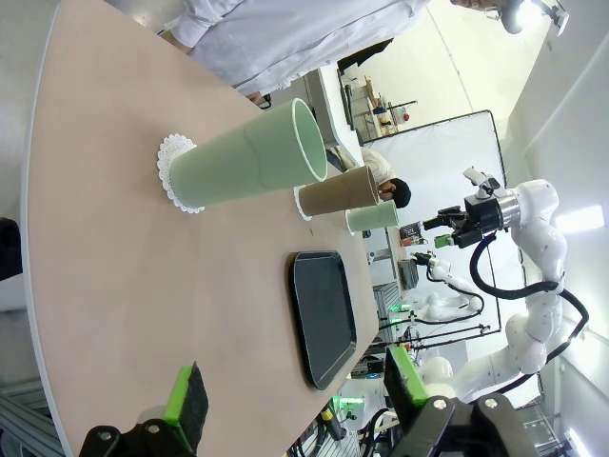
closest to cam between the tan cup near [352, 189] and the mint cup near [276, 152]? The mint cup
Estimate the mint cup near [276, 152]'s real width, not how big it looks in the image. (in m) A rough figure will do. 0.07 meters
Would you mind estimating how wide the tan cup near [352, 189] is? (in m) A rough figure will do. 0.07 meters
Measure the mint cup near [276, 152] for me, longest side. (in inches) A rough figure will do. 7 inches
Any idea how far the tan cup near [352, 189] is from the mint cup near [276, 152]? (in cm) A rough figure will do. 40 centimeters
